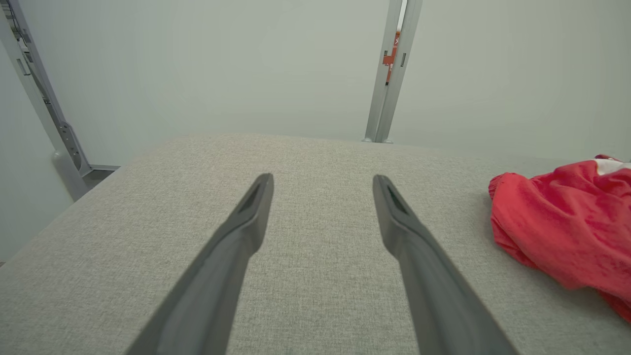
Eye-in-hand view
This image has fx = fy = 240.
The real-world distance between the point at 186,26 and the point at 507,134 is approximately 100.3 cm.
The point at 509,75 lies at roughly 67.2 cm from the camera.
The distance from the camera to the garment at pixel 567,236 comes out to 19.5 cm.
